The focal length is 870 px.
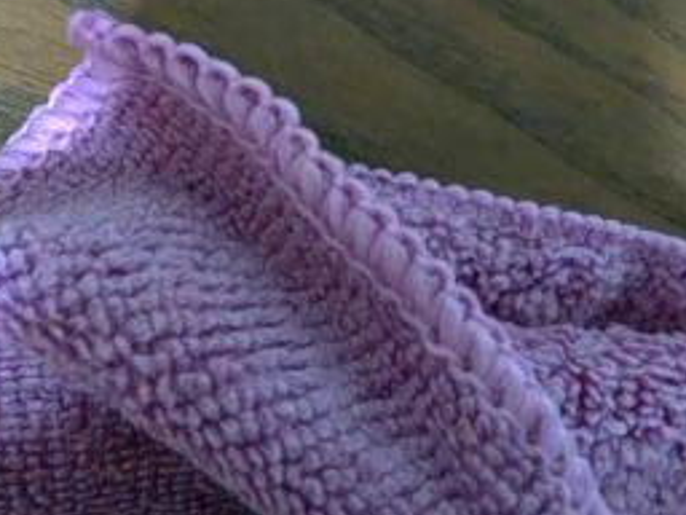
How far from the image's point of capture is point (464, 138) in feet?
0.35

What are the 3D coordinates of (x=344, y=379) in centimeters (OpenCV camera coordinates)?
(0.0, 1.1, 7.8)

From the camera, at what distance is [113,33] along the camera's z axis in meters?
0.08

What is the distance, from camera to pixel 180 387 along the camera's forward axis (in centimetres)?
7.2

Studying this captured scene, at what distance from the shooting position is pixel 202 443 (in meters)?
0.07

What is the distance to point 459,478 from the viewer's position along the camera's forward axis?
7.6 cm

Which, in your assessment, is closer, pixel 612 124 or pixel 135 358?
pixel 135 358

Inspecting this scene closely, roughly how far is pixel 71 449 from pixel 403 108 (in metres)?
0.05

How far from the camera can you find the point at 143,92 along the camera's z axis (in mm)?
83

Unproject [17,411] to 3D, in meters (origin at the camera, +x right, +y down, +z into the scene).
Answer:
(-0.030, 0.014, 0.077)

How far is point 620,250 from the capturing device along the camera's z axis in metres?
0.10

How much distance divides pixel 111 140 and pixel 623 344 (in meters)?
0.06

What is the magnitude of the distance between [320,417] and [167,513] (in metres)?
0.02

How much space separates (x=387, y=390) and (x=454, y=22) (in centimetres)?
4.8

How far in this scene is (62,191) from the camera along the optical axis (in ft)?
0.27

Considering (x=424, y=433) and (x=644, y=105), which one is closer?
(x=424, y=433)

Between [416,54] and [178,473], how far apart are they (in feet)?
0.18

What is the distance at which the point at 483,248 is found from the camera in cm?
9.8

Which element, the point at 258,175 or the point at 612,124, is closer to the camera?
the point at 258,175

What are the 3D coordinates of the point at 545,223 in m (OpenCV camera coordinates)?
(0.023, -0.004, 0.100)

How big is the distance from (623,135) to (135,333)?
0.236ft
